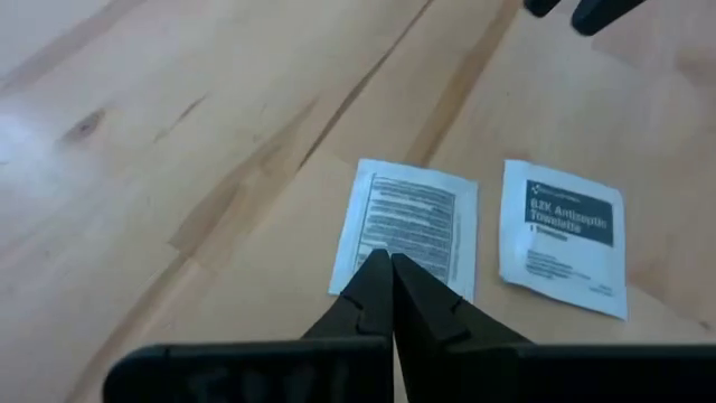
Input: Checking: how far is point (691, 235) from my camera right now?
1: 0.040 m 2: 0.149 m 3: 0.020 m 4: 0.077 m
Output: 2
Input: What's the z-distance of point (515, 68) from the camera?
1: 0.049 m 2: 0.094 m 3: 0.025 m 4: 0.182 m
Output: 4
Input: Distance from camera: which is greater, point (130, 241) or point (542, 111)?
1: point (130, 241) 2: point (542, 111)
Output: 2
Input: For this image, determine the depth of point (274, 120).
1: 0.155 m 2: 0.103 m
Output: 1
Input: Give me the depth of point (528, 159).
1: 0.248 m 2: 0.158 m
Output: 2
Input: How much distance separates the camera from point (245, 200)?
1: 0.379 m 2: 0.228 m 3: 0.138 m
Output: 3
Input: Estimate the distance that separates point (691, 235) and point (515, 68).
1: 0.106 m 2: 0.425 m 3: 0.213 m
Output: 1
